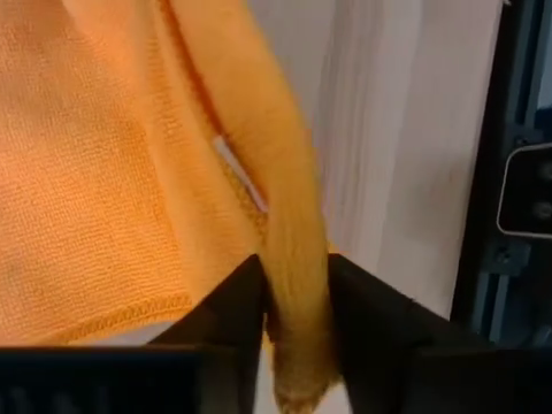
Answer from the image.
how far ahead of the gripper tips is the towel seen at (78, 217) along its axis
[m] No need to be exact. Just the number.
0.04
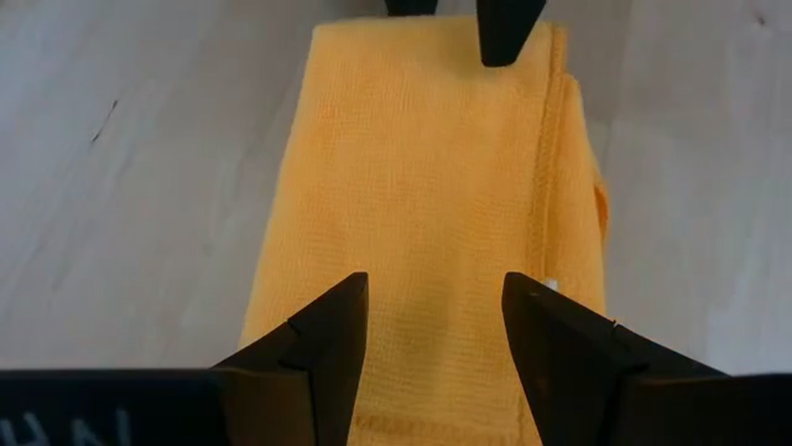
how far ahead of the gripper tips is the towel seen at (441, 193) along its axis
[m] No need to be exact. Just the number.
0.04
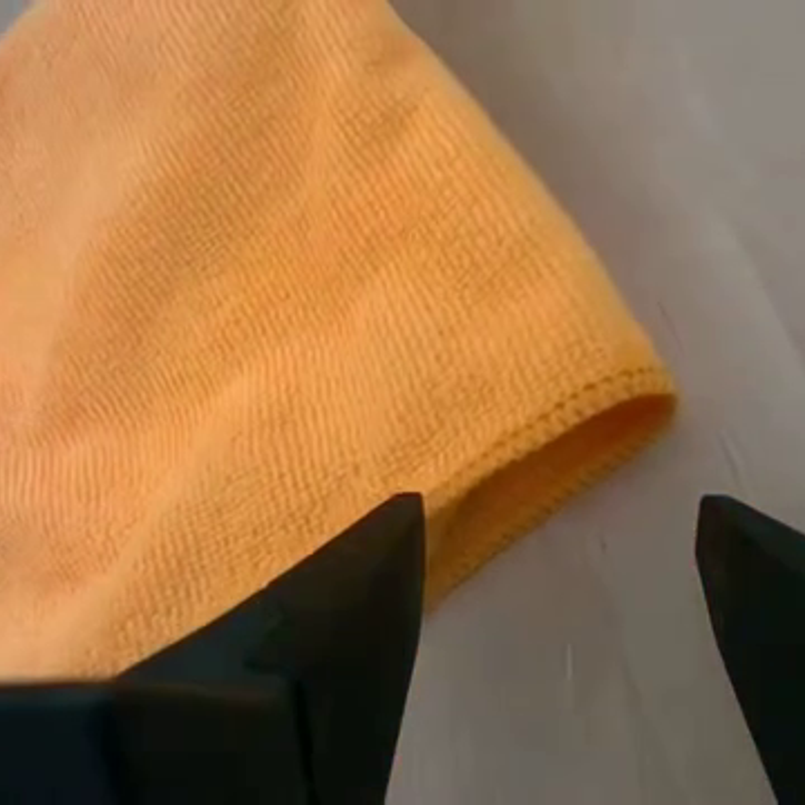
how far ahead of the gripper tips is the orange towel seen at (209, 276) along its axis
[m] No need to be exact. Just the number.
0.06
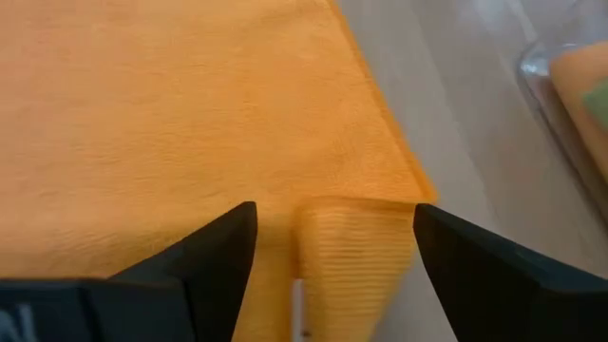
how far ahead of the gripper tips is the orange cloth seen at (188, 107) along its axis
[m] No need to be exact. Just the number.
0.03
